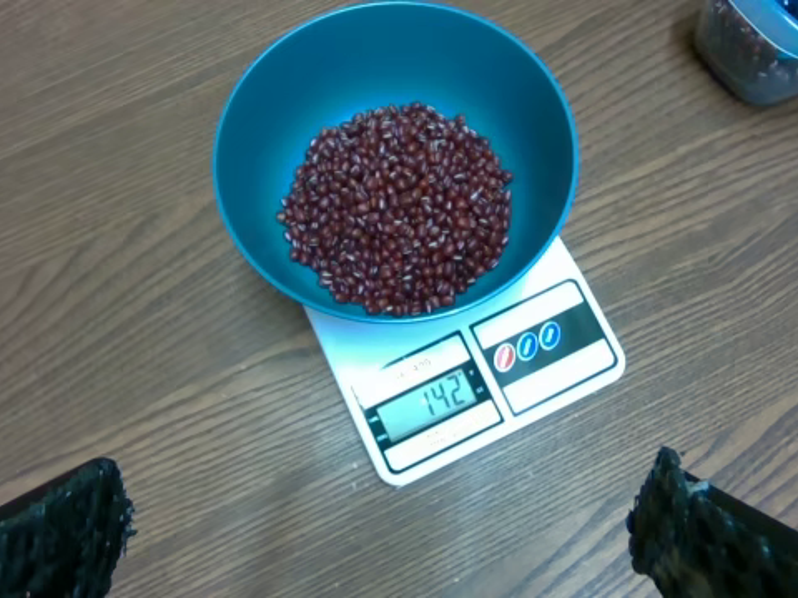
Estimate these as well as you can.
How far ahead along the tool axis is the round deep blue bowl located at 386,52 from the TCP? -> 251 millimetres
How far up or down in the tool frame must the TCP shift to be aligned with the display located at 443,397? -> 106 millimetres down
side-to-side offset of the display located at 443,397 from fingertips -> 29 millimetres to the right
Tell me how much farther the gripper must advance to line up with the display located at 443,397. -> 172 millimetres
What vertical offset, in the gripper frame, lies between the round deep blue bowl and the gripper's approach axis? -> 64 millimetres up
